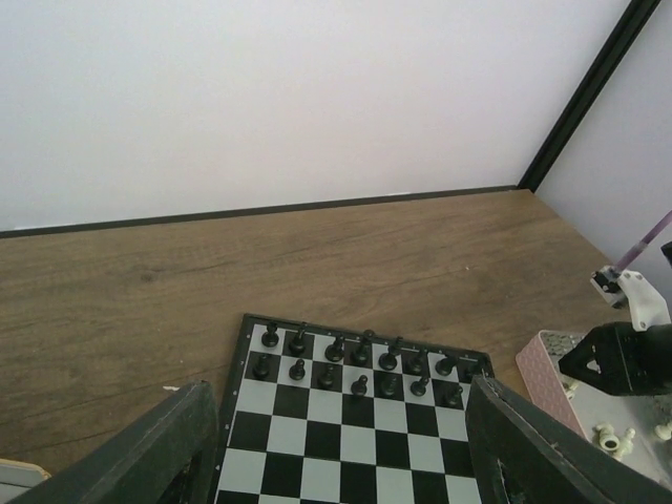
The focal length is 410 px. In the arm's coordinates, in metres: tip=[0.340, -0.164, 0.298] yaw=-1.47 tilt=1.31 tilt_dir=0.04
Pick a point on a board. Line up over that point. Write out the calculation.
Board: at (299, 441)
Where the gripper would land: below the picture
Offset right in the picture ≈ 0.023 m
Offset up in the picture ≈ 0.115 m
Picture right, in the arm's axes = (cos(yaw), sin(yaw)) = (cos(-1.47), sin(-1.47)) = (0.101, -0.995)
Picture up, in the arm's axes = (-sin(yaw), cos(yaw)) = (0.995, 0.101)
Move = offset right * picture right + offset up * picture up = 0.023 * (0.101, -0.995) + 0.115 * (0.995, 0.101) = (0.117, -0.011) m
Goal = tip + move = (0.340, -0.164) + (0.117, -0.011) = (0.457, -0.175) m
Distance to move = sqrt(0.117^2 + (-0.011)^2) = 0.118 m
Lined up already (within 0.02 m)? 0.118 >= 0.02, so no
